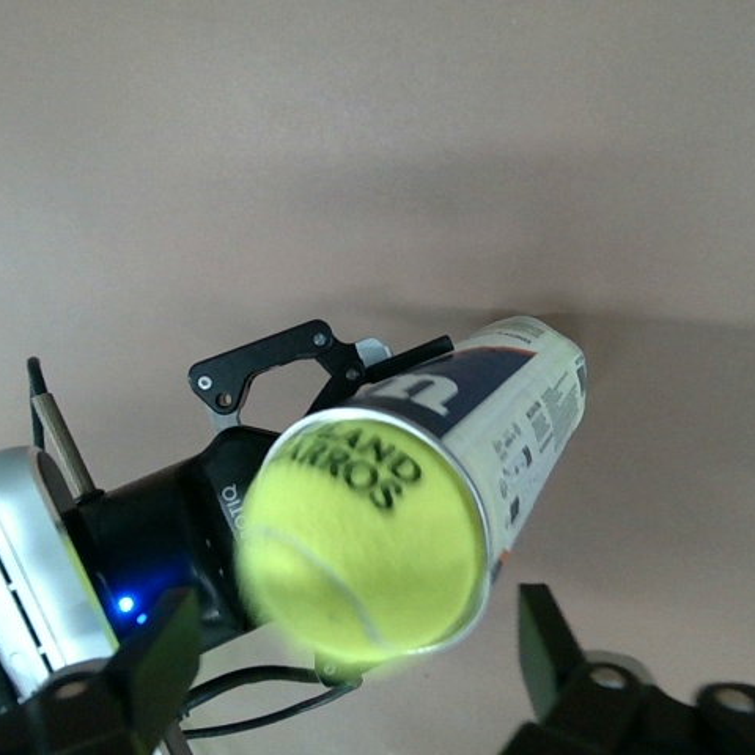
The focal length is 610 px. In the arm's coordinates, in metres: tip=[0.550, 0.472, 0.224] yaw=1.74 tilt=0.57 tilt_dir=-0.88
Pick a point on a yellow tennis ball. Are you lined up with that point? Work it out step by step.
Yellow tennis ball: pixel (364, 534)
Spot straight below the gripper: (358, 601)
Gap right in the picture ≈ 0.007 m
Gap up in the picture ≈ 0.029 m
Picture right, in the arm's axes = (cos(yaw), sin(yaw)) = (cos(1.74), sin(1.74)) = (-0.168, 0.986)
Picture up, in the arm's axes = (-sin(yaw), cos(yaw)) = (-0.986, -0.168)
Move = gap right × picture right + gap up × picture up = 0.007 × (-0.168, 0.986) + 0.029 × (-0.986, -0.168) = (-0.030, 0.002) m
New position = tip + move = (0.550, 0.472) + (-0.030, 0.002) = (0.520, 0.474) m
Length of the move = √((-0.030)² + 0.002²) = 0.030 m
Lined up (within 0.02 m)? 0.030 ≥ 0.02, so no
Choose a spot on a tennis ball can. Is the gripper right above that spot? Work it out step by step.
Tennis ball can: pixel (521, 401)
Spot straight below the gripper: (358, 601)
Gap right in the picture ≈ 0.019 m
Gap up in the picture ≈ 0.033 m
Picture right, in the arm's axes = (cos(yaw), sin(yaw)) = (cos(1.74), sin(1.74)) = (-0.168, 0.986)
Picture up, in the arm's axes = (-sin(yaw), cos(yaw)) = (-0.986, -0.168)
Move = gap right × picture right + gap up × picture up = 0.019 × (-0.168, 0.986) + 0.033 × (-0.986, -0.168) = (-0.036, 0.013) m
New position = tip + move = (0.550, 0.472) + (-0.036, 0.013) = (0.514, 0.485) m
Length of the move = √((-0.036)² + 0.013²) = 0.038 m
Lined up (within 0.02 m)? 0.038 ≥ 0.02, so no
